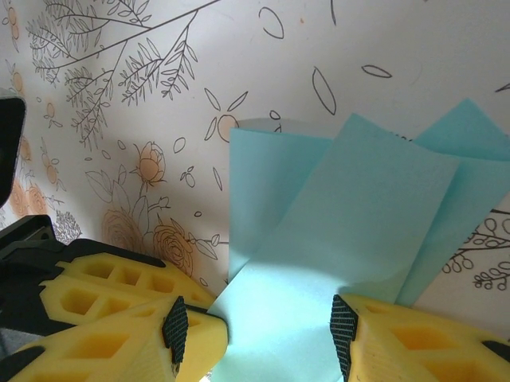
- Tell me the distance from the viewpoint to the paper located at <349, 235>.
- ~3.3 inches.
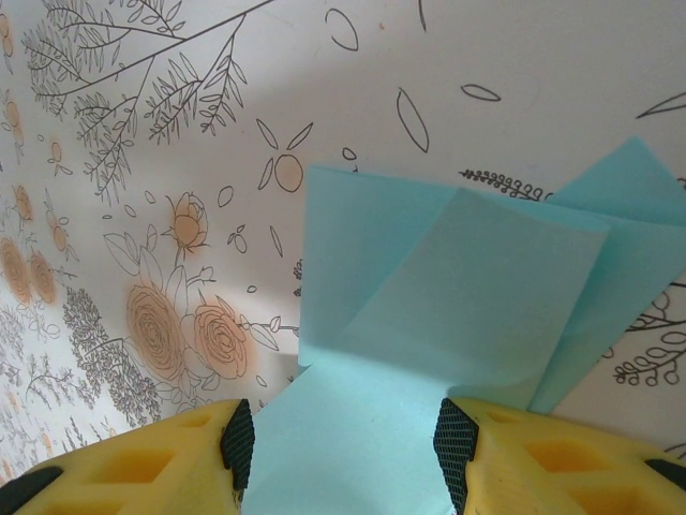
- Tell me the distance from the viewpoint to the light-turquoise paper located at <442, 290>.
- ~3.3 inches.
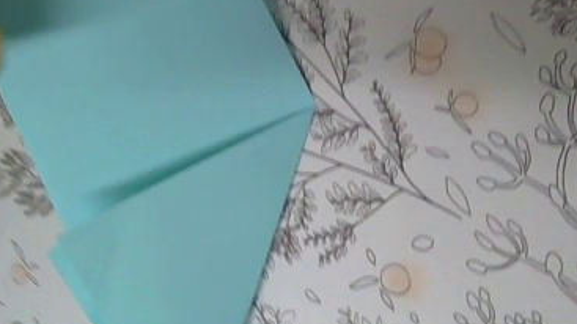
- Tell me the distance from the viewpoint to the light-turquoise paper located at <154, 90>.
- ~8.1 inches.
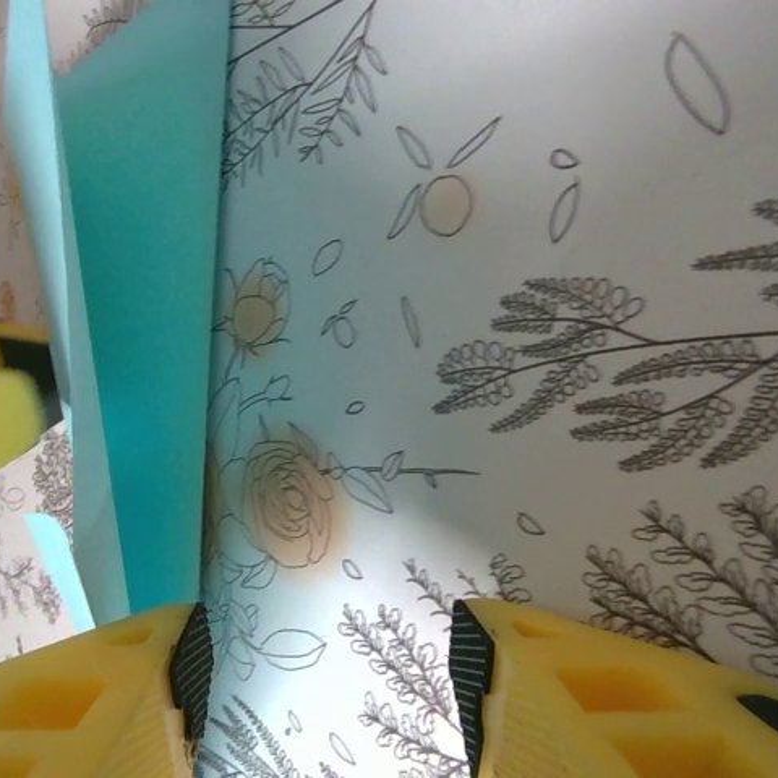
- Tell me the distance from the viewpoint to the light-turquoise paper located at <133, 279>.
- ~5.4 inches.
